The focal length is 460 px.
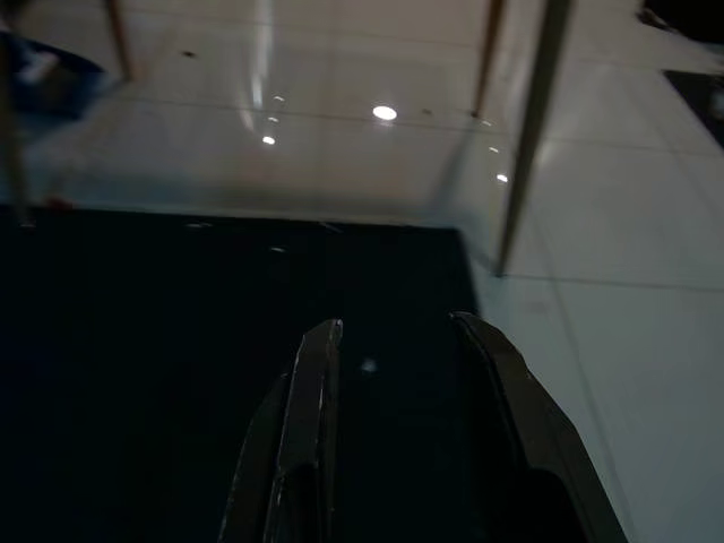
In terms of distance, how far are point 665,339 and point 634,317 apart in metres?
0.07

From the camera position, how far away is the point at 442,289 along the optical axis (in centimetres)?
94.7

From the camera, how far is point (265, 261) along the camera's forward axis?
0.94 m

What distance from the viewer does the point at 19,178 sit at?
34.34 inches

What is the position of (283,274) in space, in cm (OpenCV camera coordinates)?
(-15.8, 1.6, 92.4)

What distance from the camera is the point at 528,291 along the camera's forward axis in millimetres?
976

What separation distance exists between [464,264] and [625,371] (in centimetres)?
37.0

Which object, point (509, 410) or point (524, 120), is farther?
point (524, 120)

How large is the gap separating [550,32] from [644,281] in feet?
2.02

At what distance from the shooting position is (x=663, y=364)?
0.90 meters

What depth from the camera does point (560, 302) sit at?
969mm

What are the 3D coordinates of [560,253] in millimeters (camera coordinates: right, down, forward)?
(452, -28, 1053)

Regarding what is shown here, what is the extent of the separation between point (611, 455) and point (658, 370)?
0.717ft

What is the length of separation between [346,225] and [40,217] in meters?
0.64

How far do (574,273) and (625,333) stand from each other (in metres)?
0.16

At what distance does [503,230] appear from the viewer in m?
0.92

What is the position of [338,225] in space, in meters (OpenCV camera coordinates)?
(-0.052, -0.090, 1.024)

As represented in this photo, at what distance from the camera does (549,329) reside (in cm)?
92.5

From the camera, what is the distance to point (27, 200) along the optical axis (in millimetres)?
910
